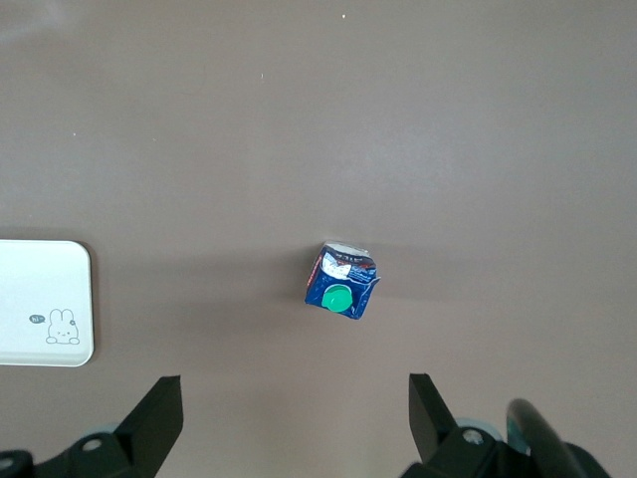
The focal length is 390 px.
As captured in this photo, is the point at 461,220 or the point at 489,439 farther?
the point at 461,220

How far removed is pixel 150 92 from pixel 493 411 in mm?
781

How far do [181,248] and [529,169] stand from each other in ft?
1.90

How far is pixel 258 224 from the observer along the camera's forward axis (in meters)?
0.64

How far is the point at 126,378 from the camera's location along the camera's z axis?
0.68 m

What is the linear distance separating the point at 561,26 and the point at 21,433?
1.14m

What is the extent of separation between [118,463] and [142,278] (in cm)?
61.3

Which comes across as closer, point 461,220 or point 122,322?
point 461,220

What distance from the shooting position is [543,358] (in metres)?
0.64

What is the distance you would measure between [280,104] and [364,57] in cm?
15.1

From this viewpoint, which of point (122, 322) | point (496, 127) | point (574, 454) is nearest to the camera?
point (574, 454)

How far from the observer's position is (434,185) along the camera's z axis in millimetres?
616

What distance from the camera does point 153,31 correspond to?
0.61 metres

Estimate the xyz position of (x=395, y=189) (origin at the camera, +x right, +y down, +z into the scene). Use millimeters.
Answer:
(120, -82, 620)

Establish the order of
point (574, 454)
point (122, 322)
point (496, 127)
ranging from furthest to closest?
point (122, 322)
point (496, 127)
point (574, 454)

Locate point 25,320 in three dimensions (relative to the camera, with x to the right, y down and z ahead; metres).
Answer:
(-0.515, 0.138, 0.664)

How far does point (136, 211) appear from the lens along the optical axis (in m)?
0.64

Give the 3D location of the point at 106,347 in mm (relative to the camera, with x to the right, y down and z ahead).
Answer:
(-378, 187, 671)

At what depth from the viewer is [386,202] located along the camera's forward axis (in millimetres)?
623

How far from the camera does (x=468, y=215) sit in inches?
24.36

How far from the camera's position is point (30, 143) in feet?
2.10

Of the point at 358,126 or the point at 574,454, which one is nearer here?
the point at 574,454

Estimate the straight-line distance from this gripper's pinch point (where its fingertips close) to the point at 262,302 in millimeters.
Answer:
496

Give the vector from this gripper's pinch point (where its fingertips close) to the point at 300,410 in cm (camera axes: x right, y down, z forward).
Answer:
(-2.6, 23.6, 50.4)

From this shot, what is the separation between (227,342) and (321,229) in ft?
0.83

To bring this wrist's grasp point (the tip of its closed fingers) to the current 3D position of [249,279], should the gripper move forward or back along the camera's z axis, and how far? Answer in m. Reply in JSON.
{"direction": "forward", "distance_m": 0.483}

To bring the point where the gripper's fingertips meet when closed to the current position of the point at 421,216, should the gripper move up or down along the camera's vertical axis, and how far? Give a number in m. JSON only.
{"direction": "up", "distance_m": 0.099}
